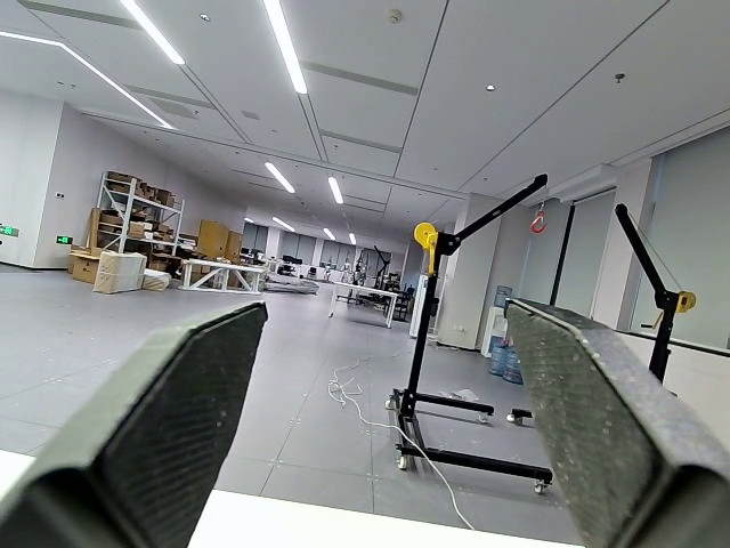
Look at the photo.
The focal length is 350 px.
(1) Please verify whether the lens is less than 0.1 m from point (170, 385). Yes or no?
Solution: yes
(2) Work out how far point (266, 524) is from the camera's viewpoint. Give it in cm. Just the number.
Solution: 36.1
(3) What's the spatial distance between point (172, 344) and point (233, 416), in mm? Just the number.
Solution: 26
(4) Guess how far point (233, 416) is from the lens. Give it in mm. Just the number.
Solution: 82
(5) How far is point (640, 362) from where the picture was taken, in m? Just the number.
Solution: 0.061
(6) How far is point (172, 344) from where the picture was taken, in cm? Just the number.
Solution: 6.5
